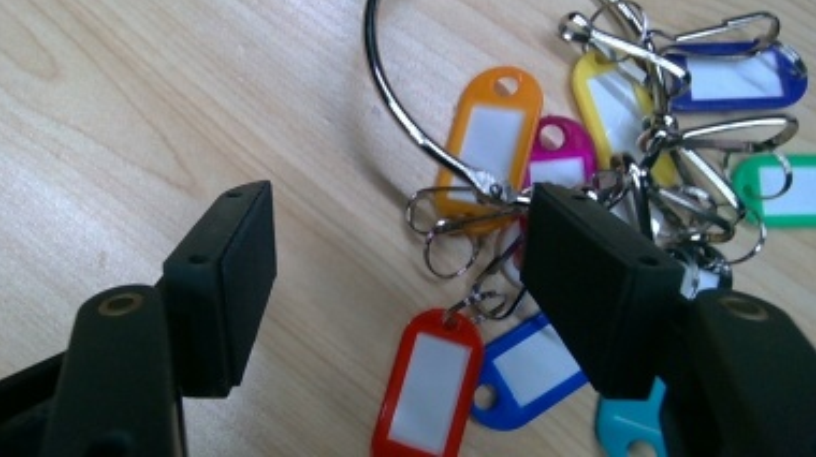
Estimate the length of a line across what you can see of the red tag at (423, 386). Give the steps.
Real span ≈ 2.1 cm
Opposite edges: (391, 378), (472, 400)
Span in the image = √((472 − 391)² + (400 − 378)²) = 84 px
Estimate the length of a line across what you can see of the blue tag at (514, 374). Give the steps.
Real span ≈ 2.2 cm
Opposite edges: (492, 341), (540, 413)
Span in the image = √((540 − 492)² + (413 − 341)²) = 87 px
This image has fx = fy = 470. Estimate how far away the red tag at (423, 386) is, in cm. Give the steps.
Distance from the camera = focal length × real span ÷ span in the image = 470 × 2.1 ÷ 84 = 11.8 cm
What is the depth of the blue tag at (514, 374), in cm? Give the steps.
Distance from the camera = focal length × real span ÷ span in the image = 470 × 2.2 ÷ 87 = 11.9 cm
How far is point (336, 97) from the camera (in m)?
0.132
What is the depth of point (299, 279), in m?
0.125
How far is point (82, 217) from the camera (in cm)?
12.2
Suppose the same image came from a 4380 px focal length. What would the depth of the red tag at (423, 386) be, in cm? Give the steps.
Distance from the camera = focal length × real span ÷ span in the image = 4380 × 2.1 ÷ 84 = 109.5 cm
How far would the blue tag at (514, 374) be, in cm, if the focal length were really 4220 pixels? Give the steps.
Distance from the camera = focal length × real span ÷ span in the image = 4220 × 2.2 ÷ 87 = 106.7 cm
